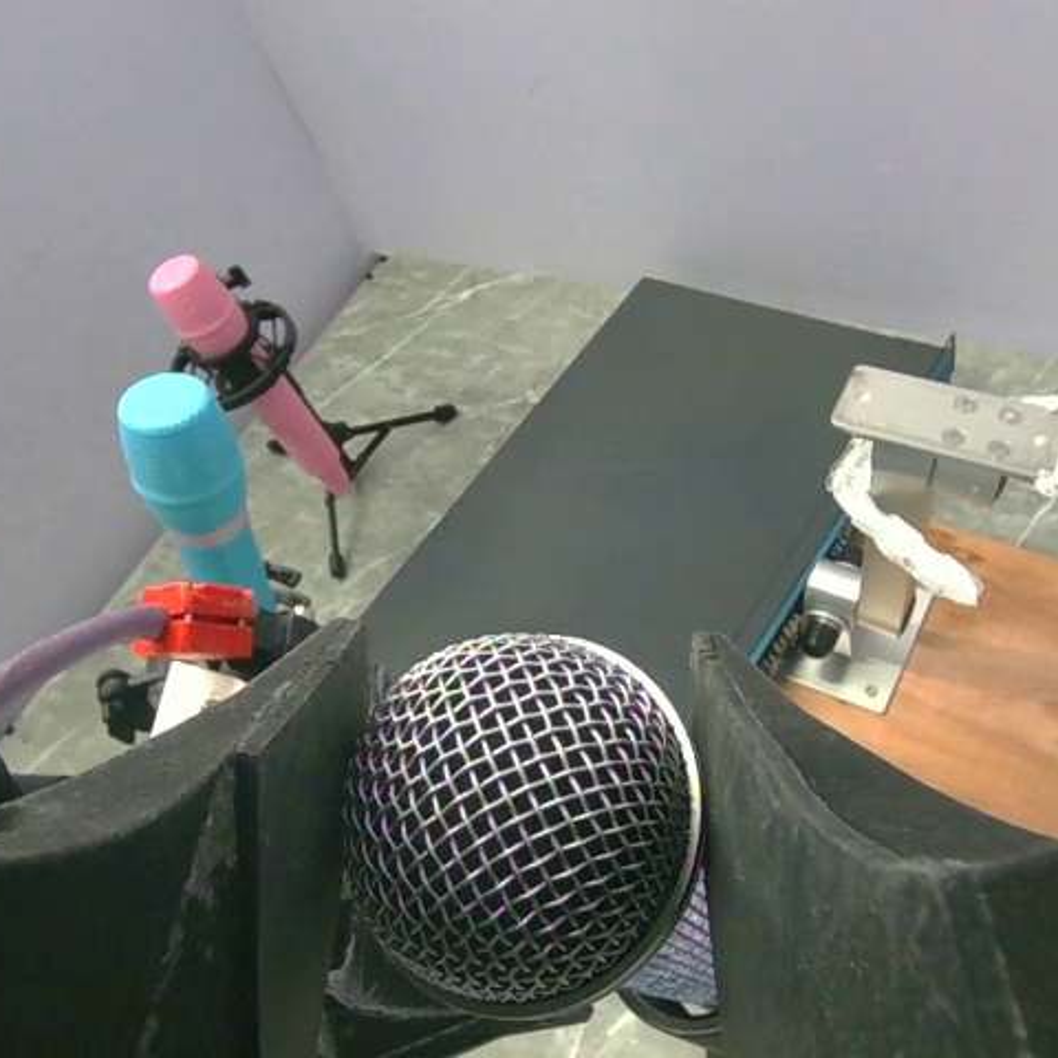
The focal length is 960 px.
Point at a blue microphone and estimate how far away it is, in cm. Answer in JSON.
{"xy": [184, 457], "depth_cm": 37.8}
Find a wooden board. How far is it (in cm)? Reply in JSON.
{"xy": [1041, 721], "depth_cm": 60.0}
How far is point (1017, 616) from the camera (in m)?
0.644
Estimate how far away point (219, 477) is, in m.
0.394
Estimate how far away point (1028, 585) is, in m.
0.655
